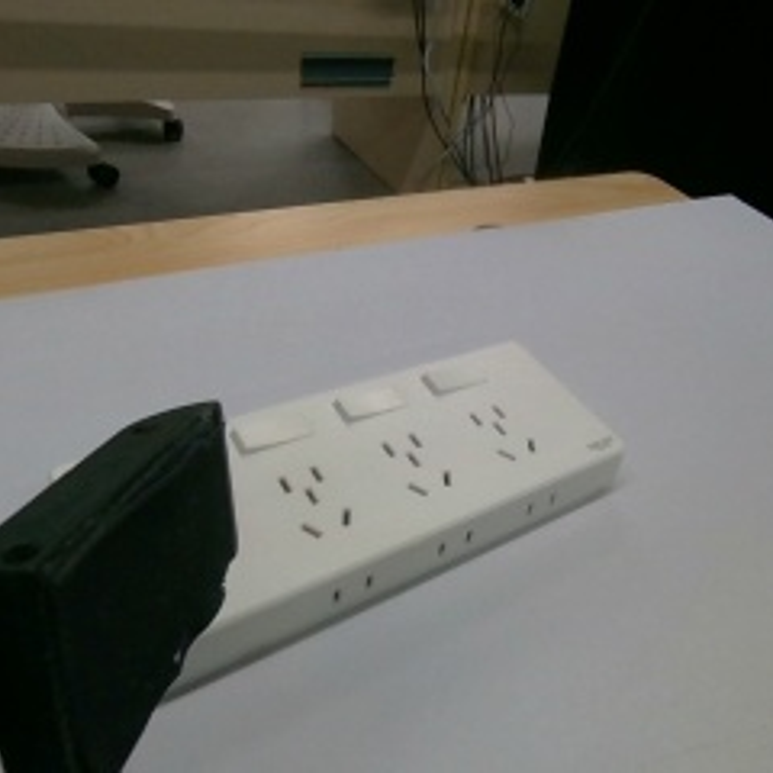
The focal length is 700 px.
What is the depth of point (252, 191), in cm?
182.4
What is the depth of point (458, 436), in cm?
29.6
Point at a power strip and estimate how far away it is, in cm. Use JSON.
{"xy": [410, 484], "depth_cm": 27.1}
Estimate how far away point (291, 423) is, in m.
0.282
